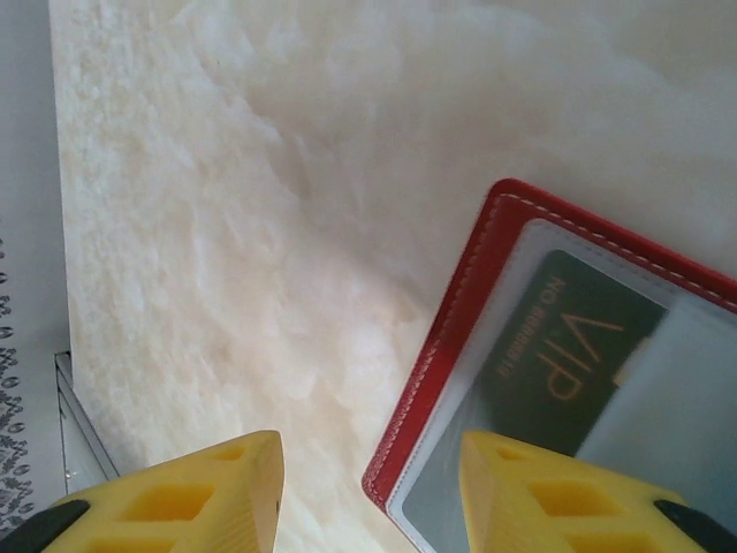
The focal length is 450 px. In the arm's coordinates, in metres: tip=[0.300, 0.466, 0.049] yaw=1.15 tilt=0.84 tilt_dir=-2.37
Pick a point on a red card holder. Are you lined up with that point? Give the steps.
Red card holder: at (449, 347)
Spot straight below the gripper: (454, 408)
Offset right in the picture ≈ -0.003 m
Offset up in the picture ≈ 0.015 m
Picture right, in the arm's axes = (cos(yaw), sin(yaw)) = (cos(1.15), sin(1.15)) = (0.408, 0.913)
Picture up, in the arm's axes = (-sin(yaw), cos(yaw)) = (-0.913, 0.408)
Move = offset right × picture right + offset up × picture up = -0.003 × (0.408, 0.913) + 0.015 × (-0.913, 0.408) = (-0.015, 0.003) m
New position = tip + move = (0.300, 0.466) + (-0.015, 0.003) = (0.285, 0.469) m
Length of the move = √((-0.015)² + 0.003²) = 0.015 m
Lined up (within 0.02 m)? 0.015 < 0.02, so yes
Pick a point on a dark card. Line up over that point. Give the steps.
Dark card: at (564, 347)
Spot straight below the gripper: (454, 408)
Offset right in the picture ≈ 0.026 m
Offset up in the picture ≈ 0.022 m
Picture right, in the arm's axes = (cos(yaw), sin(yaw)) = (cos(1.15), sin(1.15)) = (0.408, 0.913)
Picture up, in the arm's axes = (-sin(yaw), cos(yaw)) = (-0.913, 0.408)
Move = offset right × picture right + offset up × picture up = 0.026 × (0.408, 0.913) + 0.022 × (-0.913, 0.408) = (-0.009, 0.033) m
New position = tip + move = (0.300, 0.466) + (-0.009, 0.033) = (0.291, 0.499) m
Length of the move = √((-0.009)² + 0.033²) = 0.034 m
Lined up already (within 0.02 m)? 0.034 ≥ 0.02, so no
